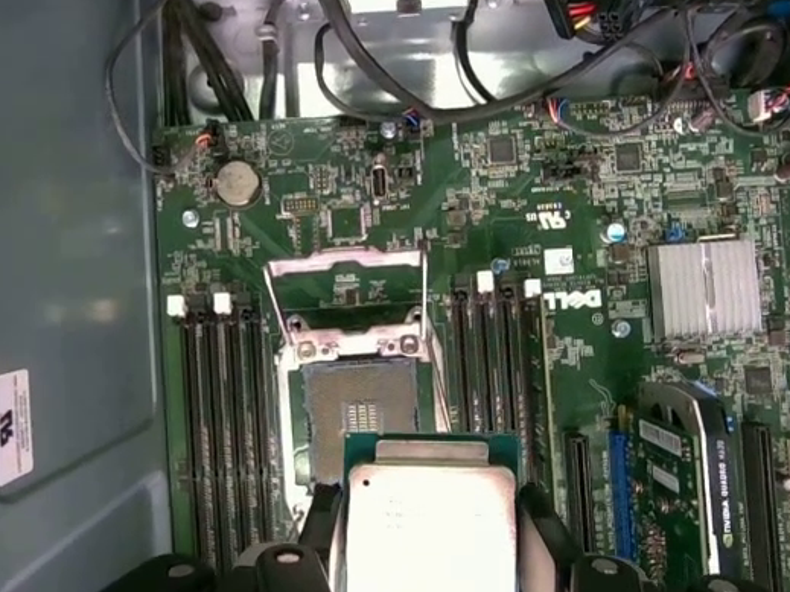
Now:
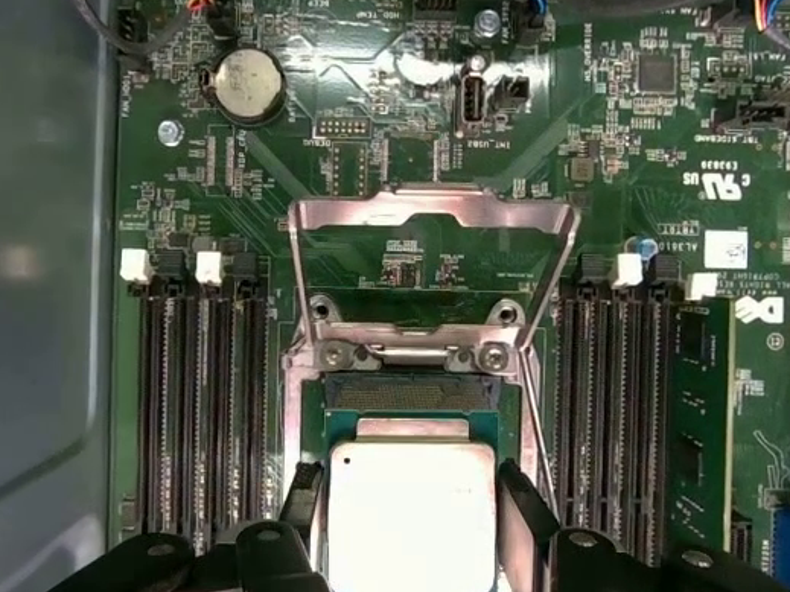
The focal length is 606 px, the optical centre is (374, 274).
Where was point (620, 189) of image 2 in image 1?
[484, 228]
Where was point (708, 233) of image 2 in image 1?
[546, 251]
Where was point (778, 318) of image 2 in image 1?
[598, 303]
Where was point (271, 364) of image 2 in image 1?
[267, 362]
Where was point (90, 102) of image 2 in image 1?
[139, 206]
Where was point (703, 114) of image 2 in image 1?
[536, 174]
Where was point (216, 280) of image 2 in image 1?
[227, 311]
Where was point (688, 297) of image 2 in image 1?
[525, 295]
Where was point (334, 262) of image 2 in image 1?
[302, 292]
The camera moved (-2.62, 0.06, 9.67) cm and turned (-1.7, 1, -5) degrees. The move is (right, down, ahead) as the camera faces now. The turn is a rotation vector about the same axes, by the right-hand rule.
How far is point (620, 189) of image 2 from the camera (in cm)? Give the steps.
In image 1: (484, 228)
Lens distortion: small
Without the rotation = (484, 228) rotated by (1.7, -1, 5) degrees = (478, 219)
Parallax in x = 478 - 620 = -142 px
Pixels from centre = 478 - 374 = 104 px
Depth = (focal length * move right - pixels from centre * move ahead) / parallax = (606 * (-2.62) - 104 * 9.67) / (-142) = (-1587.72 - 1005.68) / (-142) = -2593.4 / (-142) = 18.3 cm
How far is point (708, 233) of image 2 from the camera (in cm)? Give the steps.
In image 1: (546, 251)
Lens distortion: small
Without the rotation = (546, 251) rotated by (1.7, -1, 5) degrees = (537, 248)
Parallax in x = 537 - 708 = -171 px
Pixels from centre = 537 - 374 = 163 px
Depth = (focal length * move right - pixels from centre * move ahead) / parallax = (606 * (-2.62) - 163 * 9.67) / (-171) = (-1587.72 - 1576.21) / (-171) = -3163.93 / (-171) = 18.5 cm
